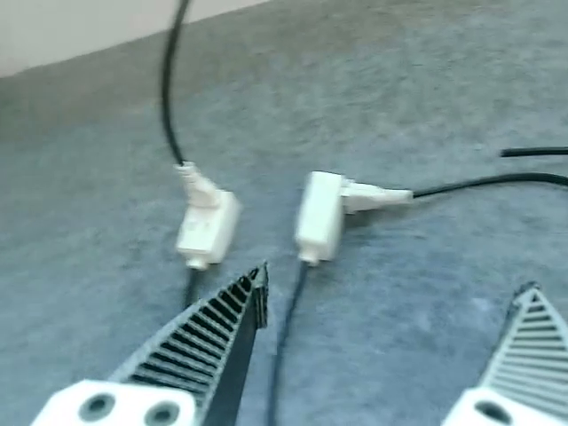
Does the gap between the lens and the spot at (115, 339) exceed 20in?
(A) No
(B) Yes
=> A
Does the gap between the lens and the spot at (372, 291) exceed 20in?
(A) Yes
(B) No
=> B
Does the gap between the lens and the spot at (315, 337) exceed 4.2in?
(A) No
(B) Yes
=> B
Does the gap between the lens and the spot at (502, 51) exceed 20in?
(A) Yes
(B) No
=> B
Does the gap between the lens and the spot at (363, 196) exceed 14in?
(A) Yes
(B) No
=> B
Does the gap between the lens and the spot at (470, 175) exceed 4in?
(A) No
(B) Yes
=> B
